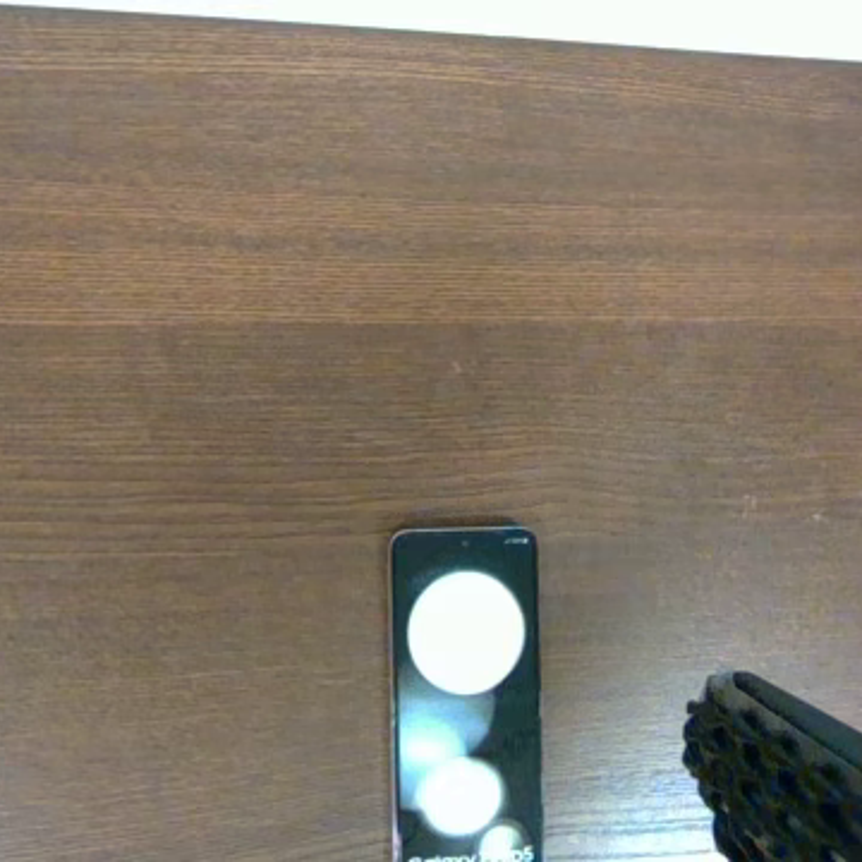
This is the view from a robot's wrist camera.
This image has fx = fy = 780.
Please find the distance between the phone at pixel [463, 571] and the gripper's fingertips. Use a full sentence. -> The phone at pixel [463, 571] sits 28 cm from the gripper's fingertips.
